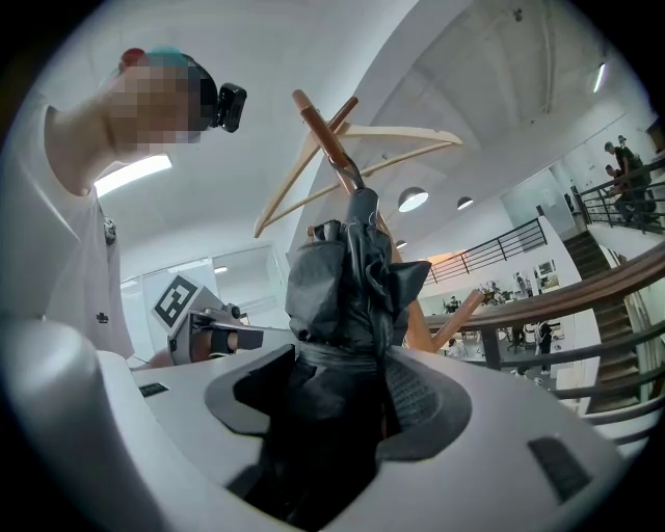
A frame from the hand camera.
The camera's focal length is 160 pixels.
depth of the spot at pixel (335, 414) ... 7.0 cm
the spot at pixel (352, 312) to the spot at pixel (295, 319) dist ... 3.5 cm
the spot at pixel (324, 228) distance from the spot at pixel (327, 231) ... 0.4 cm
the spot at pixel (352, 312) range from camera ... 9.0 cm
